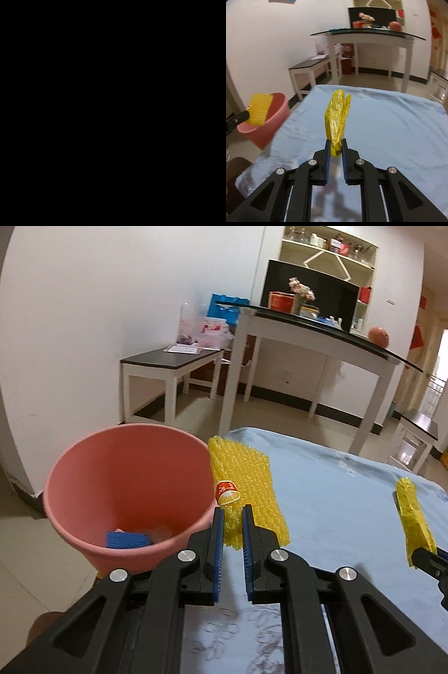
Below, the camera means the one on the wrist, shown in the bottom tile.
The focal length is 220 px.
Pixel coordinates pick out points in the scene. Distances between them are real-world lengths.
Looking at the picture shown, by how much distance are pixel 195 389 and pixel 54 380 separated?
4.656 feet

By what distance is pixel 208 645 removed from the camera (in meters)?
0.122

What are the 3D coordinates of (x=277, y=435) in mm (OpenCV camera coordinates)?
(97, -27, 400)

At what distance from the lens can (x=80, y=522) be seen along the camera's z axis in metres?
0.250

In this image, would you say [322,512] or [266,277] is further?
[266,277]

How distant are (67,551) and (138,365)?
0.839 metres

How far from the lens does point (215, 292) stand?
5.156 ft

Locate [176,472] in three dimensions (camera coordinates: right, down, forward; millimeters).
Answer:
(-71, 33, 329)

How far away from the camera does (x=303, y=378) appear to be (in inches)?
72.01

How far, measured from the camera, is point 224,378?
6.025ft

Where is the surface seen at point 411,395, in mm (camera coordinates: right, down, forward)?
(2861, -862, 2431)

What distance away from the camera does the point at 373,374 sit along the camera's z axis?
1641 millimetres

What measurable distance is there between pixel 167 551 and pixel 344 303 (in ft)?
5.986

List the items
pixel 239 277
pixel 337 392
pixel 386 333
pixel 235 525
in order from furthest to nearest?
pixel 337 392 → pixel 239 277 → pixel 386 333 → pixel 235 525

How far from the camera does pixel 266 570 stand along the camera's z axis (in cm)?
7.3

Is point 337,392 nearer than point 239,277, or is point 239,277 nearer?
point 239,277

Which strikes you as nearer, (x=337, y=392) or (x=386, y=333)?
(x=386, y=333)

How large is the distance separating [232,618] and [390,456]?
1.589 metres

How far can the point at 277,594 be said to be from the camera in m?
0.065

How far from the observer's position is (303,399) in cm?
191.9

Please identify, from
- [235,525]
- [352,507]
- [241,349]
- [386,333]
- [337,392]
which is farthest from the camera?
[337,392]

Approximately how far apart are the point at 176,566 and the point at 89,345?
36.72 inches

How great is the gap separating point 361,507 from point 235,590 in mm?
239
